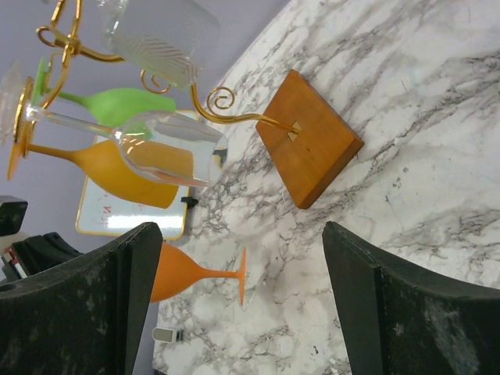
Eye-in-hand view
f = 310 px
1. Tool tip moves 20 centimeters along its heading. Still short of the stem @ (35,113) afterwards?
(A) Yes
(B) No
B
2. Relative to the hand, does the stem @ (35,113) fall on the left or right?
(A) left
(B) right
A
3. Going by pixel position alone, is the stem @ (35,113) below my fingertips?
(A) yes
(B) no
B
